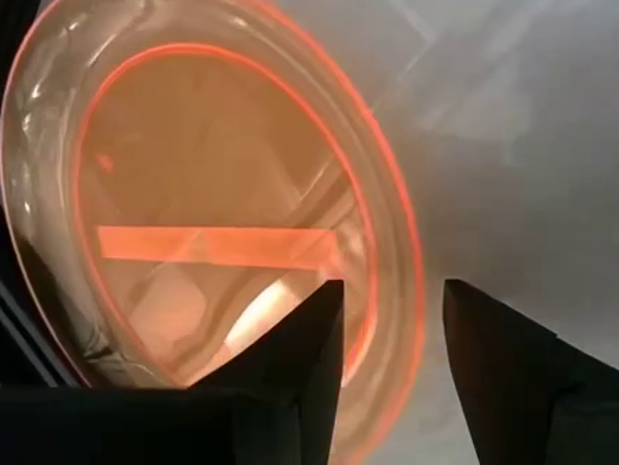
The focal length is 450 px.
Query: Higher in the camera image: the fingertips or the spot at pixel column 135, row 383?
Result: The fingertips.
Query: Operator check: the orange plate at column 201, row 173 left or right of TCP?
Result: Left.
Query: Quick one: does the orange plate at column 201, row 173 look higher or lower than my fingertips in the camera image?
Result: Higher.
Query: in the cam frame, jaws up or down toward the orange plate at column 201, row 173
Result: Up.
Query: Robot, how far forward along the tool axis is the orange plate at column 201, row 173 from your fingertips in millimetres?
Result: 35 mm.
